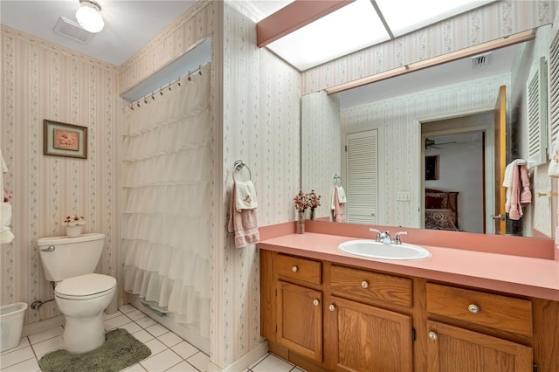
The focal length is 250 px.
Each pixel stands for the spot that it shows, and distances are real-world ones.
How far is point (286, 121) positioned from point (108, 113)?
6.15 feet

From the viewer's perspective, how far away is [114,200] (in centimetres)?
263

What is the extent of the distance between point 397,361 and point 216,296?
107 centimetres

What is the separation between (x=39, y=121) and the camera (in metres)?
2.19

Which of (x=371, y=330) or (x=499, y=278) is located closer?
(x=499, y=278)

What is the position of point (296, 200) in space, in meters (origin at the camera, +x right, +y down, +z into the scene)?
(0.14, 0.12, 2.13)

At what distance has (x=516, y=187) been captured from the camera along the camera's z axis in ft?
4.56

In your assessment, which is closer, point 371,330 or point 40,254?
point 371,330

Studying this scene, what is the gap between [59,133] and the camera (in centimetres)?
228

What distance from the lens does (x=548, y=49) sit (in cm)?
127

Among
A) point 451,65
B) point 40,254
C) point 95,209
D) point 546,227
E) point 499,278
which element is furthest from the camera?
point 95,209

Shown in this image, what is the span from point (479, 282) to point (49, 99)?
328cm

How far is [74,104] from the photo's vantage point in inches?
93.9

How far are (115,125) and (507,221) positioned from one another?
10.9ft

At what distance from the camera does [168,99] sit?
205 centimetres

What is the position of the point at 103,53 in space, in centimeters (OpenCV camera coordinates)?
(-165, -124, 239)

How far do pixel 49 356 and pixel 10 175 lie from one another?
140 centimetres

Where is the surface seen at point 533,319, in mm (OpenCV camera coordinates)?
(976, 512, 980)

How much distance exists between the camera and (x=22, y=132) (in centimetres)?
209

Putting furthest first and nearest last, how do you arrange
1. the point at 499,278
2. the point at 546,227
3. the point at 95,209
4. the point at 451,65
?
the point at 95,209 > the point at 451,65 > the point at 546,227 > the point at 499,278

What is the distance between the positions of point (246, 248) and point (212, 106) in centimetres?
98

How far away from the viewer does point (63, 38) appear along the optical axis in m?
2.17

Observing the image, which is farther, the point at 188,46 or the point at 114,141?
the point at 114,141
